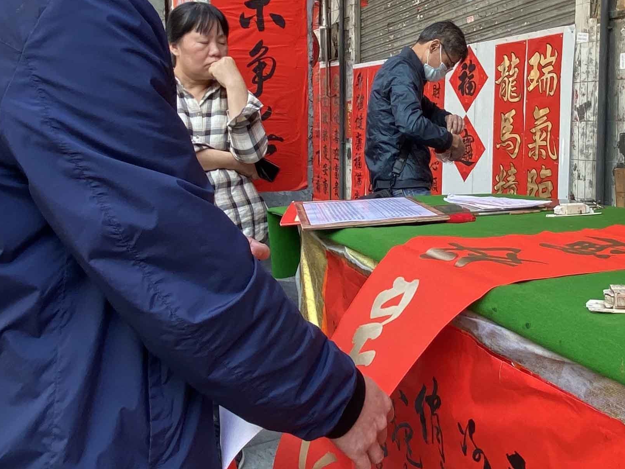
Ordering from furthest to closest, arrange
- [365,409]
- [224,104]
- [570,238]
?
1. [224,104]
2. [570,238]
3. [365,409]

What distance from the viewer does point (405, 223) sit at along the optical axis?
7.31 ft

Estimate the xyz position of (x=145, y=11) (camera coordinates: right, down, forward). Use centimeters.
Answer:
(-21, -28, 98)

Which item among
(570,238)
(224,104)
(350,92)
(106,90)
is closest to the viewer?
(106,90)

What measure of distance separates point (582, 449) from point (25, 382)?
0.78m

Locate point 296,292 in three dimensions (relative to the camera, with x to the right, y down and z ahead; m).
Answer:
(-0.05, 0.24, 3.22)

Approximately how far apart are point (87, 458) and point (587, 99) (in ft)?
16.4

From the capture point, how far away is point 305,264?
2.82 m

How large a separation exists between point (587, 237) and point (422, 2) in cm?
654

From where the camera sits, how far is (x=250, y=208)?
3.15 m

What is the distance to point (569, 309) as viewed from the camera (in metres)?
1.17

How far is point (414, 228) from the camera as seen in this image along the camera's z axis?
2.13 m

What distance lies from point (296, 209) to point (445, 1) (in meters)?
5.26

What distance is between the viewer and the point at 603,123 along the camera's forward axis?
515 cm

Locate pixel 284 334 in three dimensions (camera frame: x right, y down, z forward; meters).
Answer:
(-0.03, 0.13, 1.00)

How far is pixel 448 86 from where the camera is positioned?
7068 mm

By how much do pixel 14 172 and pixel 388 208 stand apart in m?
1.67

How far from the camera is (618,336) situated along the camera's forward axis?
102cm

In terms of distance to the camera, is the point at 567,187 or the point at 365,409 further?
the point at 567,187

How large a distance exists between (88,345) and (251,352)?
20 centimetres

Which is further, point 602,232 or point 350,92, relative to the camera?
point 350,92

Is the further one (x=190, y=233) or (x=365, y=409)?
(x=365, y=409)

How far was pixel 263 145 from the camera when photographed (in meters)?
3.20
